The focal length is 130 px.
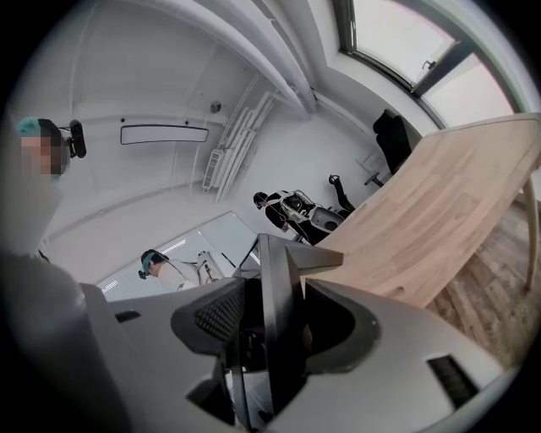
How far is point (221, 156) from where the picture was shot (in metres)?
2.310

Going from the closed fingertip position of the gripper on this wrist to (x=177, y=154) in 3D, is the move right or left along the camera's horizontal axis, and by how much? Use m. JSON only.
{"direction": "left", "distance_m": 1.828}

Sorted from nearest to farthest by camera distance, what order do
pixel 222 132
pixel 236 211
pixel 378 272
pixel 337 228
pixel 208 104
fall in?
pixel 378 272, pixel 337 228, pixel 208 104, pixel 222 132, pixel 236 211

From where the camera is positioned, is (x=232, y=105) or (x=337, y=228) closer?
(x=337, y=228)

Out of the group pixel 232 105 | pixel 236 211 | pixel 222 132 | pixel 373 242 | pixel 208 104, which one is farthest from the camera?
pixel 236 211

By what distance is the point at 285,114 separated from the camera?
218.1 centimetres

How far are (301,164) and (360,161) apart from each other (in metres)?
1.099

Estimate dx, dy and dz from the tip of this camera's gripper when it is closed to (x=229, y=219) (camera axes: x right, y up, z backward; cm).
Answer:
(-104.7, -2.7, -293.8)

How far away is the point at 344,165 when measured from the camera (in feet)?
6.722

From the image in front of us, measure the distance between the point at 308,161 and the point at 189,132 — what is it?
207.3 cm

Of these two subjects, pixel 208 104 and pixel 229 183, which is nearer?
pixel 208 104

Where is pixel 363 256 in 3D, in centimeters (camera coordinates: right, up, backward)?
(35.5, -15.9, -43.0)

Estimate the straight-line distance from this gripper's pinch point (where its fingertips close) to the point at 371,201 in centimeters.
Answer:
87.1

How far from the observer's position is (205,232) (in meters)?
2.488

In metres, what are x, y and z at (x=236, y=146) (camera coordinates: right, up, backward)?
(-0.719, 1.380, -2.311)

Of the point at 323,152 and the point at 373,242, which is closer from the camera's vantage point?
the point at 373,242

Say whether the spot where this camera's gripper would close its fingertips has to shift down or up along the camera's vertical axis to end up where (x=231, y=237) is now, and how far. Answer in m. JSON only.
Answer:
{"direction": "down", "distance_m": 0.419}

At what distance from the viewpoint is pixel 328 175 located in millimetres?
2232

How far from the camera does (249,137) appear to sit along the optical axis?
2.315 meters

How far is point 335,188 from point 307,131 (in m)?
1.207

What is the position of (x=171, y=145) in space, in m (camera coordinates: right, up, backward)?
(-1.813, 1.260, -1.767)

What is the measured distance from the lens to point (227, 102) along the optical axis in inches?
72.96

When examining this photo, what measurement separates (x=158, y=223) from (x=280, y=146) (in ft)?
9.416

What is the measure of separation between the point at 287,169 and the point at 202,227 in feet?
7.120

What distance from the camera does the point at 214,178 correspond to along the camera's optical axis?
8.622 feet

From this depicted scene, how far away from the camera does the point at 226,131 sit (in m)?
2.215

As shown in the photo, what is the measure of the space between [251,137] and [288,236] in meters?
2.301
